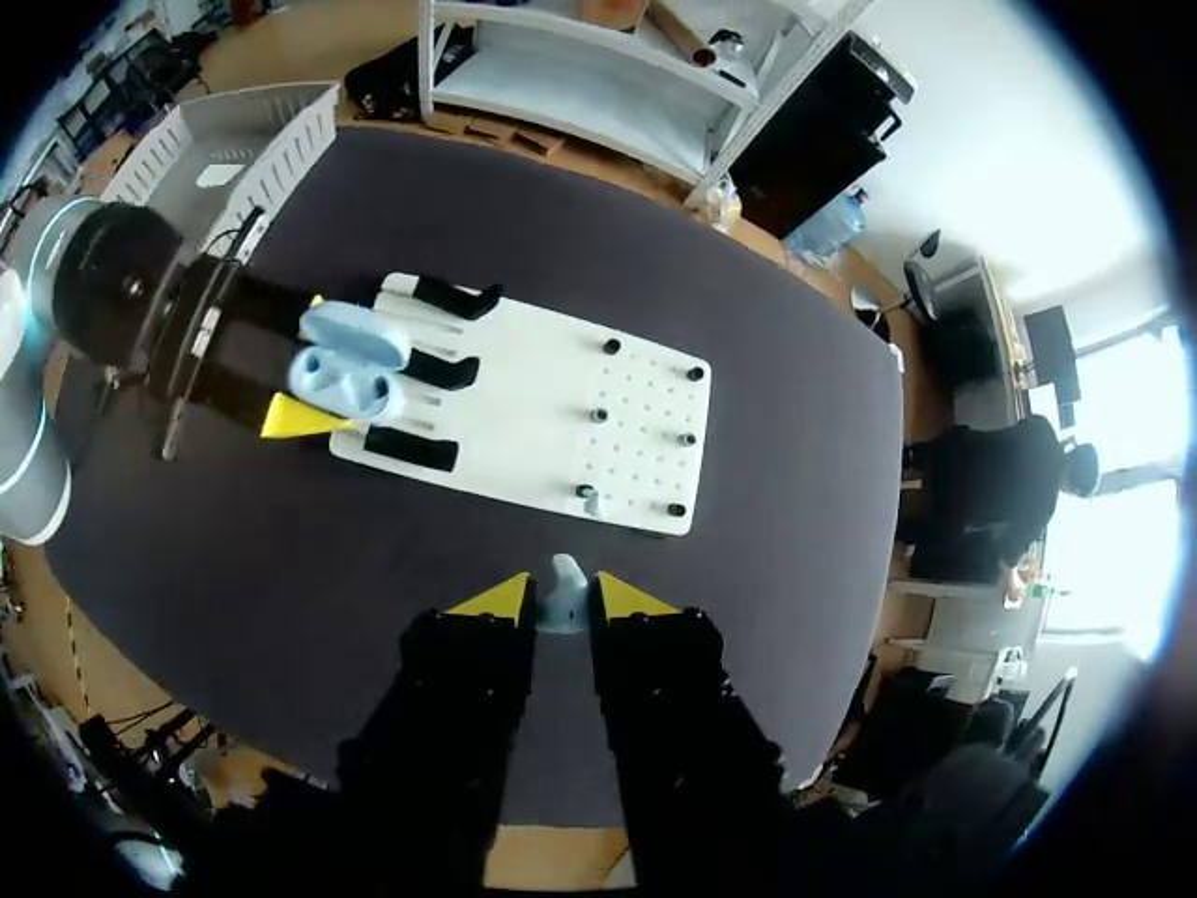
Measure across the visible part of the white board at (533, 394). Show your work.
Actual size ≈ 15.4 cm
Endpoints: (507, 500), (553, 313)
Size in the image = √((553 - 507)² + (500 - 313)²) = 193 px
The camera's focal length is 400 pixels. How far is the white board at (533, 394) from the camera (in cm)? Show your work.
Distance = focal length × actual size / size in the image = 400 × 15.4 / 193 = 31.9 cm
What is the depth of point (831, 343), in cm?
41.3
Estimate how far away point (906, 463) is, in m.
1.476
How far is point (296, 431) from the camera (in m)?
0.135
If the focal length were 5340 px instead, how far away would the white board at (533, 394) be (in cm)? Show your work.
Distance = focal length × actual size / size in the image = 5340 × 15.4 / 193 = 426.1 cm
